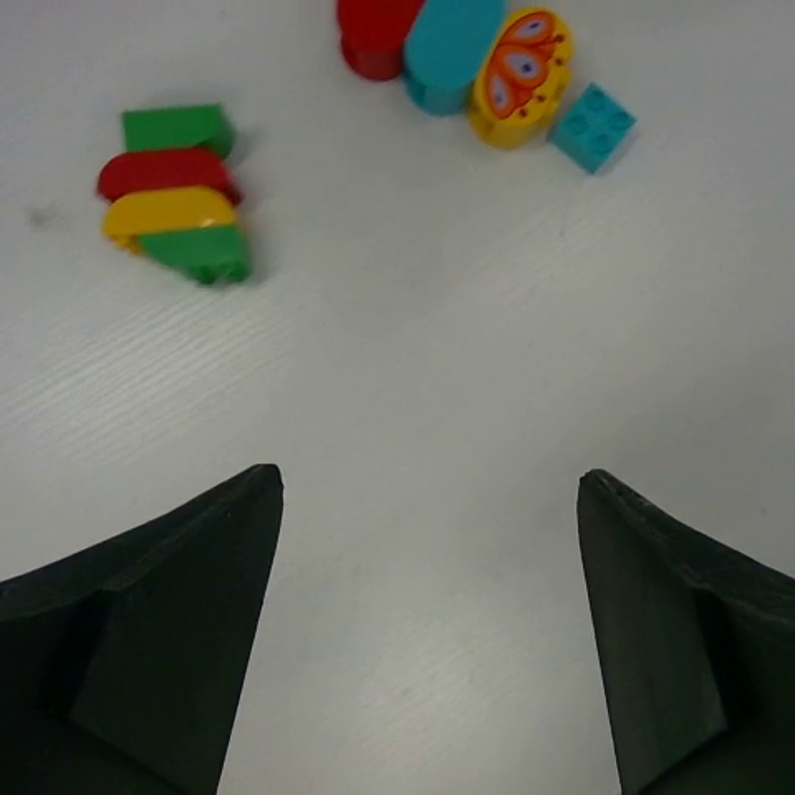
After mirroring the image left-to-right, would the yellow lego near x=524, y=78 sit to the right or left of the green brick near x=192, y=125?
left

Would swinging the camera left bring the green brick near x=192, y=125 closer to the middle of the image?
yes

Someone sharing the camera's viewpoint is told to glance toward the yellow lego near x=524, y=78. With 12 o'clock straight ahead, should they glance nearer 3 o'clock or 9 o'clock?
3 o'clock

